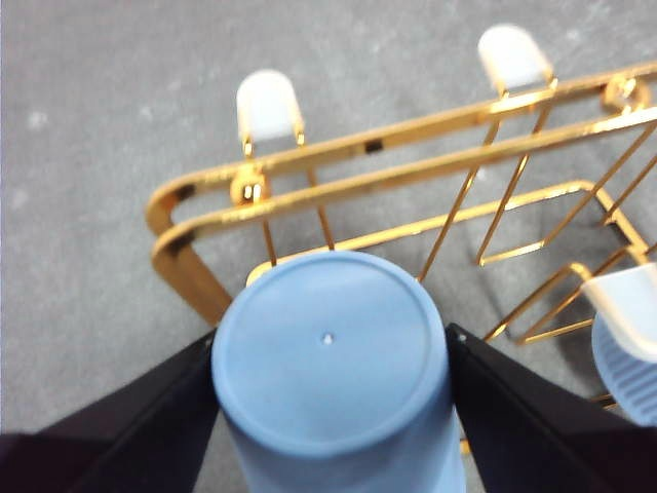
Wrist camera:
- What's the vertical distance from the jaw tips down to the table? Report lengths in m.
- 0.132 m
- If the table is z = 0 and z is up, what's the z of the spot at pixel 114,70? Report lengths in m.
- 0.000 m
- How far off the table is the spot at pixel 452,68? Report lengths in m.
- 0.000 m
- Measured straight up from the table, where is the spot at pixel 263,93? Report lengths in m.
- 0.153 m
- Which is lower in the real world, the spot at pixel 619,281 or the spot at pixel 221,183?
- The spot at pixel 619,281
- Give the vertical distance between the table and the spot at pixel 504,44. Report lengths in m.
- 0.156 m
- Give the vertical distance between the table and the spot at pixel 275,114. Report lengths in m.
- 0.154 m
